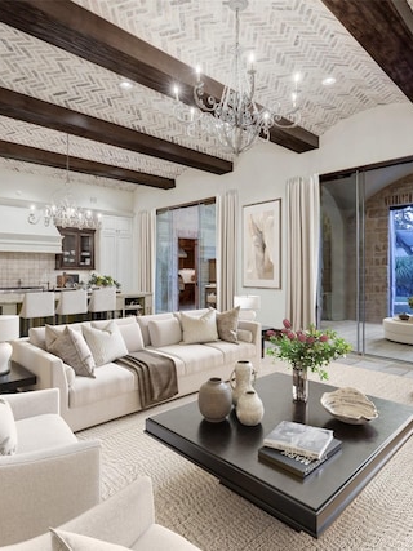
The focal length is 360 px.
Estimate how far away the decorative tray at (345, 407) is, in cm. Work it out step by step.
Edge pixels: (325, 392), (371, 421)
Real size ≈ 32.9 cm
Apparent size = √((371 - 325)² + (421 - 392)²) = 54 px
Distance from the camera = focal length · real size / apparent size = 360 · 32.9 / 54 = 219.3 cm
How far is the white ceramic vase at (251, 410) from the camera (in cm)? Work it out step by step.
Edge pixels: (250, 389), (250, 426)
Real size ≈ 21.4 cm
Apparent size = 426 - 389 = 37 px
Distance from the camera = focal length · real size / apparent size = 360 · 21.4 / 37 = 208.2 cm
